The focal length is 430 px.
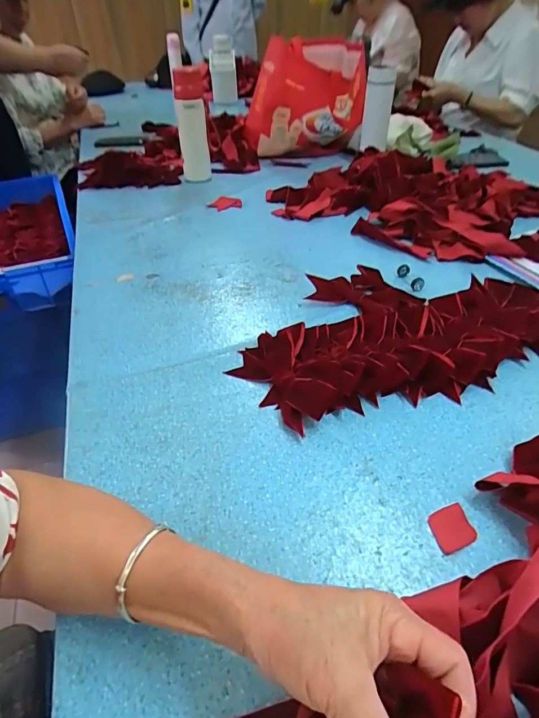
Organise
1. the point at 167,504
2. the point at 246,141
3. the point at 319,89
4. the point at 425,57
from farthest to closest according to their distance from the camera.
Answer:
the point at 425,57
the point at 246,141
the point at 319,89
the point at 167,504

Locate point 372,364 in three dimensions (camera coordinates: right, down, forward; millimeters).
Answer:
(112, 6, 464)

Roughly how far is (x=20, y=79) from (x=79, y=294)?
1167mm

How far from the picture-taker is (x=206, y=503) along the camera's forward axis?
382mm

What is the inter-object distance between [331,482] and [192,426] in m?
0.15

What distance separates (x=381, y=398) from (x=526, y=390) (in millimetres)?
165

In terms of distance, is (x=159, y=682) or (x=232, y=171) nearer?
(x=159, y=682)

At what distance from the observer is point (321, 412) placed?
0.44 metres

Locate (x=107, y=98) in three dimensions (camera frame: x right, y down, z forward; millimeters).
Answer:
(-902, -1453, 2389)

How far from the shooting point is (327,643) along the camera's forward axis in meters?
0.21

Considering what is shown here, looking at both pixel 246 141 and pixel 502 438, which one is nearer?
pixel 502 438

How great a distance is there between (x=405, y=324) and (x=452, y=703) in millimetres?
409

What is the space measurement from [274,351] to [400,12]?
2198mm

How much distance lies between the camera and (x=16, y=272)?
90.2 centimetres

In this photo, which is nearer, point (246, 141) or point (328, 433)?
point (328, 433)

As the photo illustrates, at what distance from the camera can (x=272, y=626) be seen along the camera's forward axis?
221 millimetres

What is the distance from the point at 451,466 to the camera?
0.41 meters

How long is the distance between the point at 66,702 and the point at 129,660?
4.1 centimetres

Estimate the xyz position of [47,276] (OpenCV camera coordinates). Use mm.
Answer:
(-483, -179, 932)

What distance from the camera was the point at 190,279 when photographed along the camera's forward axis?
68.0 cm

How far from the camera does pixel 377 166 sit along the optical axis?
879 millimetres

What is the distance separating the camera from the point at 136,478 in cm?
40.4

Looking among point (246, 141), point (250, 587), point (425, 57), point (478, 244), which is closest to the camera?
point (250, 587)
